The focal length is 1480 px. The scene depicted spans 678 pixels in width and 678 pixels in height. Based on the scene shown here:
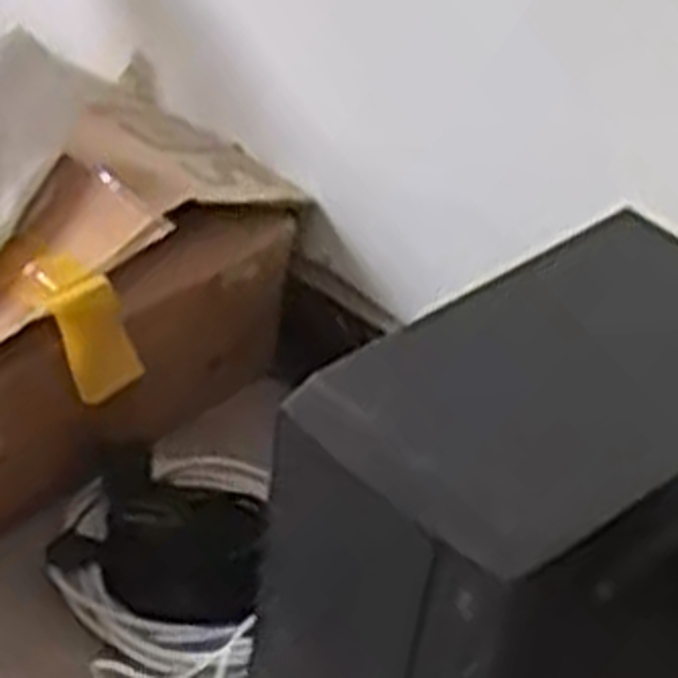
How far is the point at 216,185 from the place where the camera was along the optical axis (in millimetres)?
1048

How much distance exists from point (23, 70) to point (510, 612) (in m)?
0.517

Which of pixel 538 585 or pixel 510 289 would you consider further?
pixel 510 289

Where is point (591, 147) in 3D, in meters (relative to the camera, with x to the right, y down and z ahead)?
(0.242, -0.184, 1.471)

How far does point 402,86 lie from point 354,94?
0.157 feet

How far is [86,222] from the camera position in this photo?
3.183 feet

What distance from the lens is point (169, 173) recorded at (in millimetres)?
1015

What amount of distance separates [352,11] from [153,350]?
1.456 feet

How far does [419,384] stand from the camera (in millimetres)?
755

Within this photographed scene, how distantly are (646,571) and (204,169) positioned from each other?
0.460 m

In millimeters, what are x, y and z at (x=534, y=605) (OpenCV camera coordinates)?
(91, 125, 694)

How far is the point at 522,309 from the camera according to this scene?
0.809m

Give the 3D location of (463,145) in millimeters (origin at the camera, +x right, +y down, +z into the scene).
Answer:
(115, -180, 1414)

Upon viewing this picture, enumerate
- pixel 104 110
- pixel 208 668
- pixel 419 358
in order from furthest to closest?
1. pixel 104 110
2. pixel 208 668
3. pixel 419 358

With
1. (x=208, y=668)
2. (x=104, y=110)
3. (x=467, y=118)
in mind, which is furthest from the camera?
(x=467, y=118)

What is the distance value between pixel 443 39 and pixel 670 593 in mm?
728

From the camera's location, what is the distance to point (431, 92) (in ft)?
4.565

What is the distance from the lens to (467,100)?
1412mm

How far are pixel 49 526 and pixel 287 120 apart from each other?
44.9 centimetres

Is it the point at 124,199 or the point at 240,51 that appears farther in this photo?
the point at 240,51

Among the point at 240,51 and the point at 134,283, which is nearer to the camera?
the point at 134,283

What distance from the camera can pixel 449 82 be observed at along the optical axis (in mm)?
1405

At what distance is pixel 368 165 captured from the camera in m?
1.371
